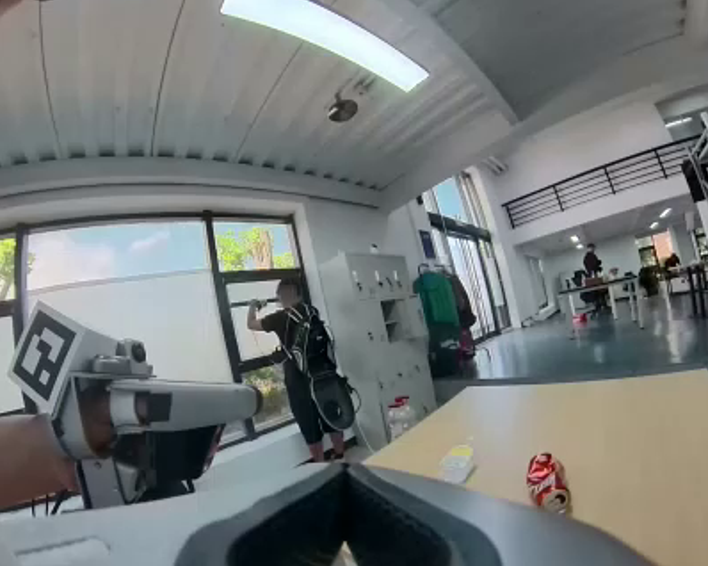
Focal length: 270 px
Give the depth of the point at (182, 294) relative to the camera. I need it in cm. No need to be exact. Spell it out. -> Two hundred six centimetres
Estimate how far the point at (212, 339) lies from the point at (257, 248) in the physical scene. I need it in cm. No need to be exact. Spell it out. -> Ninety-nine centimetres
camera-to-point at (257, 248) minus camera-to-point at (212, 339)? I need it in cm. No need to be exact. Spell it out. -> Fifty-one centimetres
